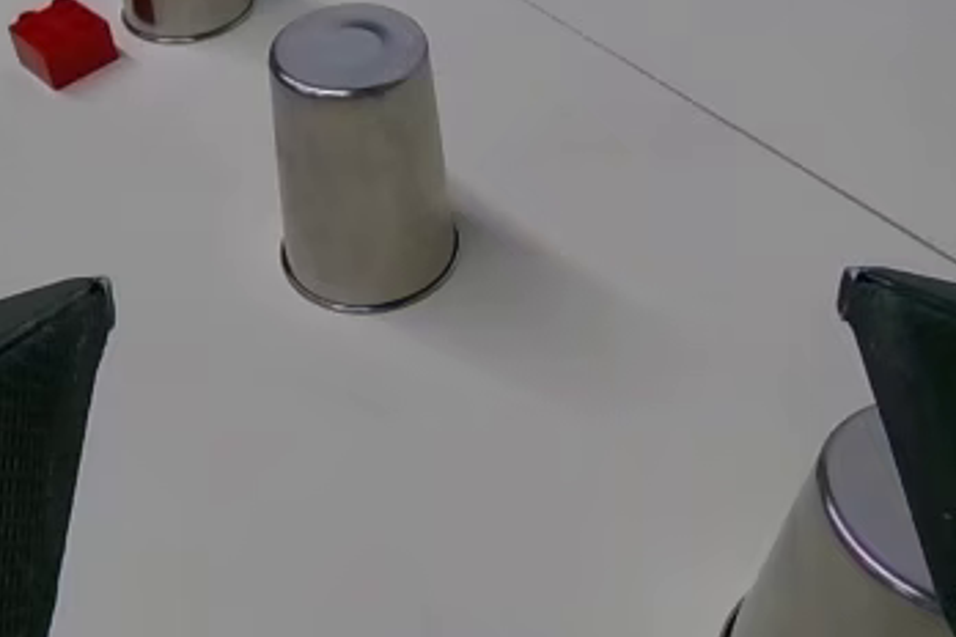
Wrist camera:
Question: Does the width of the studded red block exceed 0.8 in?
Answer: yes

